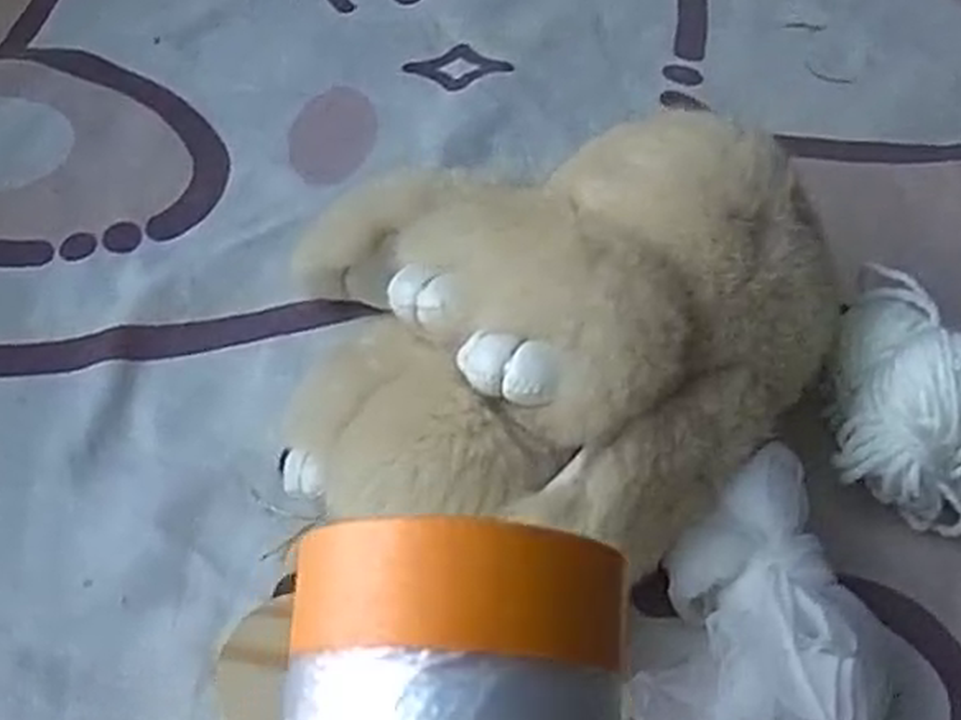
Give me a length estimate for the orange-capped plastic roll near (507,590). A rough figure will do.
Approx. 4 centimetres.
